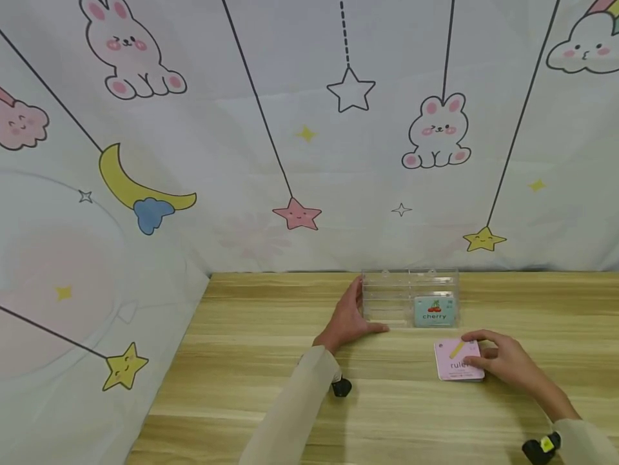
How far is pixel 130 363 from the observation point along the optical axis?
606mm

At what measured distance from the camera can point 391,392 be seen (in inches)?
22.18

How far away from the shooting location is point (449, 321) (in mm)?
620

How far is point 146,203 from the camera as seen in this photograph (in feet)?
2.18

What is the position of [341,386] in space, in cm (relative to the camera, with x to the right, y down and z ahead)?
(5.5, 29.5, 54.2)

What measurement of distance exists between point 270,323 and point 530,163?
616 millimetres

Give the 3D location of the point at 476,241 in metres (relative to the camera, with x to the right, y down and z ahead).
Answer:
(0.372, 0.023, 0.667)

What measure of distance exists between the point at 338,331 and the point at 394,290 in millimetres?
164

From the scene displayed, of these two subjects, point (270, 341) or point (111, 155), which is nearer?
point (111, 155)

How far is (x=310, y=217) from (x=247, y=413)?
0.42 meters

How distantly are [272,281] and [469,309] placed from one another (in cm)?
46.2

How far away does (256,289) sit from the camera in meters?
0.79

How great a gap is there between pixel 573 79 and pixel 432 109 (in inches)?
7.28

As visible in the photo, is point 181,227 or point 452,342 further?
point 181,227

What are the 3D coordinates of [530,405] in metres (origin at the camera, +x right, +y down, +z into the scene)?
(0.385, 0.334, 0.510)

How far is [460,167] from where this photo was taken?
21.19 inches

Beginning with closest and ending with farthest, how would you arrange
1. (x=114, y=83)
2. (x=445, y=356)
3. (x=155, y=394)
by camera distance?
(x=114, y=83)
(x=445, y=356)
(x=155, y=394)

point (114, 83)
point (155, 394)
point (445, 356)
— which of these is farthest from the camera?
point (155, 394)

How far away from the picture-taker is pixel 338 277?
78.4cm

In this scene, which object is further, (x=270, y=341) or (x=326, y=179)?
(x=270, y=341)

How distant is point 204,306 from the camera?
78.3 centimetres

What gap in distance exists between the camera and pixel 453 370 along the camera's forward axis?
1.836 ft

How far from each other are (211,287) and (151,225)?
23.7cm
